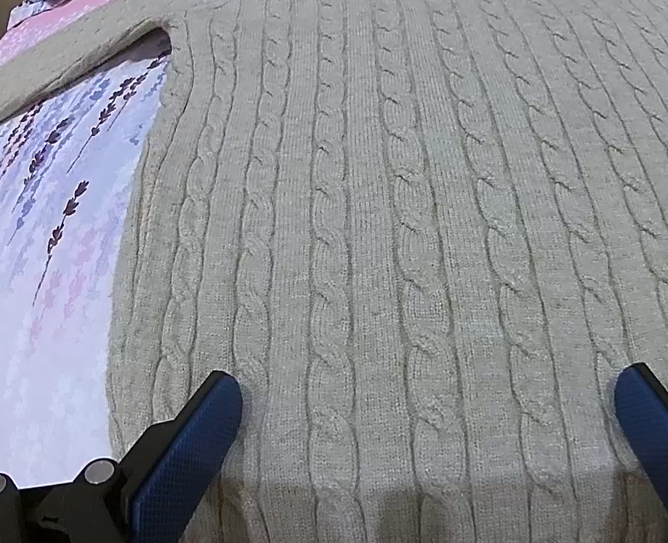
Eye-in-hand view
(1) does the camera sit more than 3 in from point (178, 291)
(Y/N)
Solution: Y.
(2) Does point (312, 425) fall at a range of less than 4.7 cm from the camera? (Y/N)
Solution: N.
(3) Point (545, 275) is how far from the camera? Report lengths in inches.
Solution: About 4.6 in.
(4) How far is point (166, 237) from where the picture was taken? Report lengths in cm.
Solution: About 14.4 cm.
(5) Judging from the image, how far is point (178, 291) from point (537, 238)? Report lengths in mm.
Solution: About 110 mm.
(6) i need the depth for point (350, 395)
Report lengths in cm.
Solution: About 11.2 cm.
